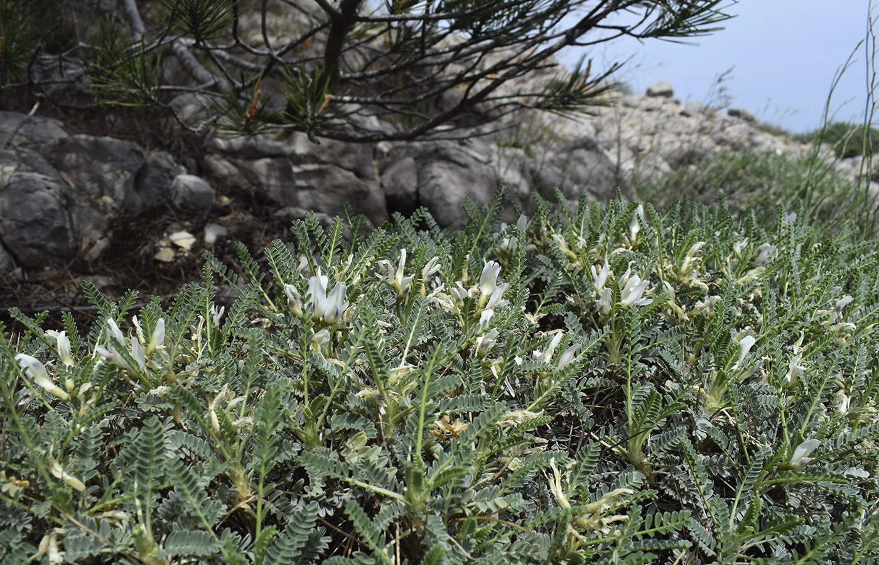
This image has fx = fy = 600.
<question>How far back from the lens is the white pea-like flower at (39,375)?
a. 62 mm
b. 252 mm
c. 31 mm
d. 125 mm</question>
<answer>b.</answer>
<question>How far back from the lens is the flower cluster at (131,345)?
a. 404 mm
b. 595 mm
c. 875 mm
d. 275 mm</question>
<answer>d.</answer>
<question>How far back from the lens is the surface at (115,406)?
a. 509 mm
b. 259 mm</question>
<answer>b.</answer>
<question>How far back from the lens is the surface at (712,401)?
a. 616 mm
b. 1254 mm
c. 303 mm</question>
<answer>c.</answer>
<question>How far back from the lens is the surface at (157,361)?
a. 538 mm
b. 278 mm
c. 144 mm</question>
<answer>b.</answer>
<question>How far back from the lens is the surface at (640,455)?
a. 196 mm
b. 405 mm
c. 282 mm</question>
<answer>c.</answer>
